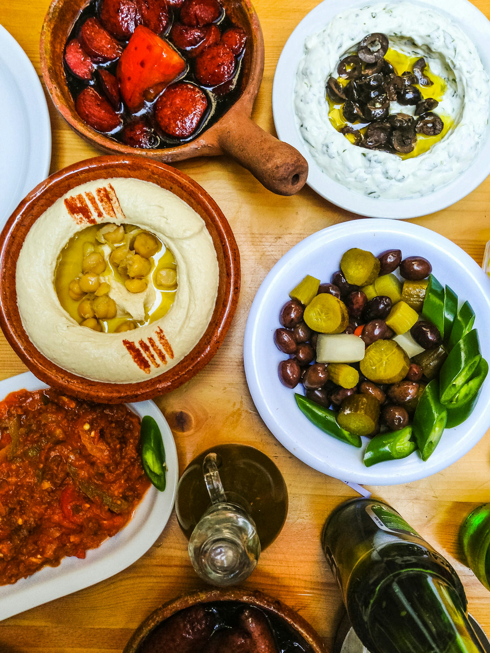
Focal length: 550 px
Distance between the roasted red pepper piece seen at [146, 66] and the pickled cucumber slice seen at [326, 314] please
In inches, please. around 8.6 in
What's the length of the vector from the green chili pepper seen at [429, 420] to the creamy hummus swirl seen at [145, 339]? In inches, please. around 8.2 in
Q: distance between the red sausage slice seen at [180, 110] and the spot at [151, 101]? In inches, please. around 1.1 in
